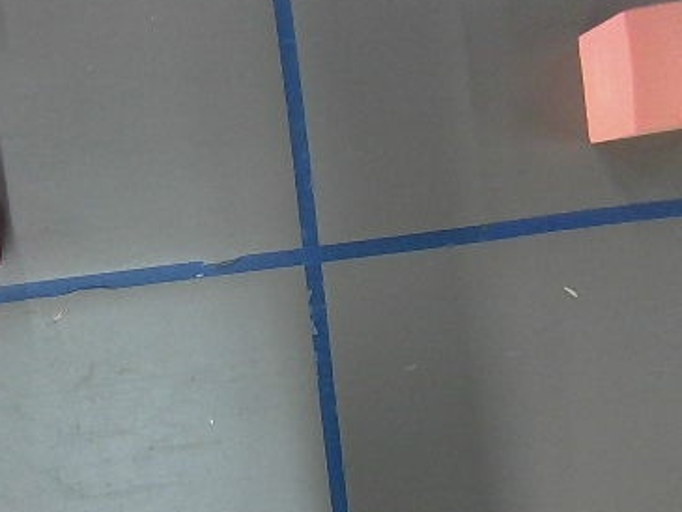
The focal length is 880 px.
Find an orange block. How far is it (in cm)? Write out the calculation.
Location: (664, 64)
Endpoints: (656, 6), (677, 127)
Apparent size = √((677 − 656)² + (127 − 6)²) = 123 px
Actual size ≈ 6.1 cm
Depth = focal length × actual size / apparent size = 880 × 6.1 / 123 = 43.6 cm
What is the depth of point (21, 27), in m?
0.50
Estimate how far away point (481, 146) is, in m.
0.50
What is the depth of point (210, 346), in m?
0.52
